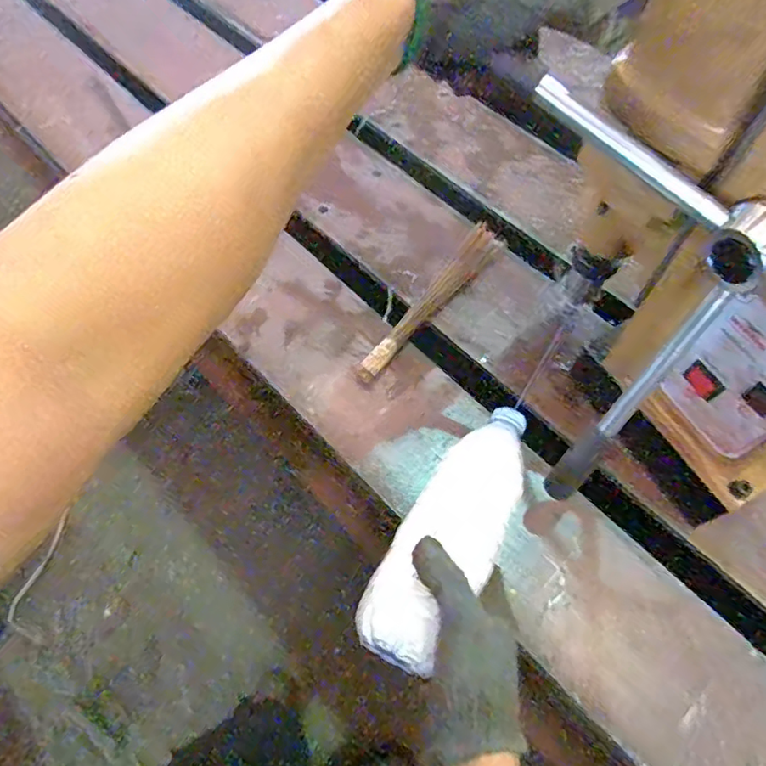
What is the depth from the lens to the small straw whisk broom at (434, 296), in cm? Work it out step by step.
Opposite edges: (493, 233), (360, 378)
True span parallel to the image plane ≈ 23.1 cm
Apparent span = sqrt((493 - 360)^2 + (378 - 233)^2) = 197 px
Focal length ≈ 550 px
Distance from the camera = focal length * true span / apparent span = 550 * 23.1 / 197 = 64.5 cm
